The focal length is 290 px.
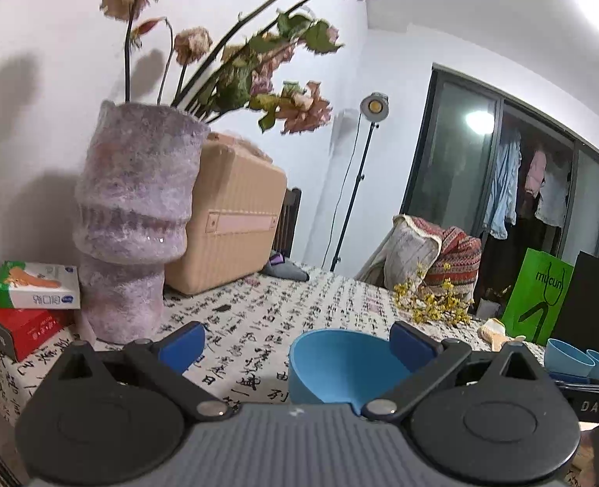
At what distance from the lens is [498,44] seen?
1632 millimetres

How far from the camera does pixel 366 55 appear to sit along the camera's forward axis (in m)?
1.999

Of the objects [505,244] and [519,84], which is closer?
[519,84]

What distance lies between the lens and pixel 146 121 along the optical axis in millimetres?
213

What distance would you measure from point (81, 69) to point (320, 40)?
302mm

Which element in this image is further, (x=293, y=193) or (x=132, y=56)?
(x=293, y=193)

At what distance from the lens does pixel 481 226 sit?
6.661 feet

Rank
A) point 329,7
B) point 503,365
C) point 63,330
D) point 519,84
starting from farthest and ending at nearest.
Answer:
point 519,84, point 329,7, point 63,330, point 503,365

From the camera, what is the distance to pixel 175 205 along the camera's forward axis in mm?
260

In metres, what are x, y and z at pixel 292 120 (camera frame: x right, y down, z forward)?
(-0.009, -0.151, 0.335)

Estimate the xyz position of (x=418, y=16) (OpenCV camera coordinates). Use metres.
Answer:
(1.008, -1.933, 1.739)

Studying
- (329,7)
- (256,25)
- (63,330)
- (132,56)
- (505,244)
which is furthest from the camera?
(505,244)

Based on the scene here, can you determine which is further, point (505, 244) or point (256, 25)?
point (505, 244)

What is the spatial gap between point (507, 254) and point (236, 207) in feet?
11.005

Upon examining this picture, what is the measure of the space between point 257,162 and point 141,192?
281 mm

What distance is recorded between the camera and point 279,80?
2.859 feet

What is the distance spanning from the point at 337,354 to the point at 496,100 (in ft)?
8.780

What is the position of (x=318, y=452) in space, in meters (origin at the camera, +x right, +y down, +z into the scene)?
(0.004, 0.040, 0.046)

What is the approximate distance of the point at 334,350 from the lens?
0.291m

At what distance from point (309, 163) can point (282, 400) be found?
1438 millimetres

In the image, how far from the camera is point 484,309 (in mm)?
3236

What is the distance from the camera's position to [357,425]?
53 mm

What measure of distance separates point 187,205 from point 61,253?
0.728 ft
